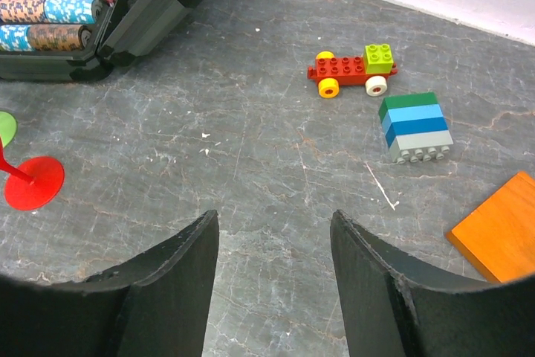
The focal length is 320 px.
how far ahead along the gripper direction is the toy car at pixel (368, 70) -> 29.0 cm.
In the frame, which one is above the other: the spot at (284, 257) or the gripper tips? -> The gripper tips.
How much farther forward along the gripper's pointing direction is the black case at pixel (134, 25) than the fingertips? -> 28.7 cm.
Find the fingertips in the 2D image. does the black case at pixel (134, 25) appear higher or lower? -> Higher.
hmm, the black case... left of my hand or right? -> Left.
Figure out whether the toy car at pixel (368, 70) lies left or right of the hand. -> Right.
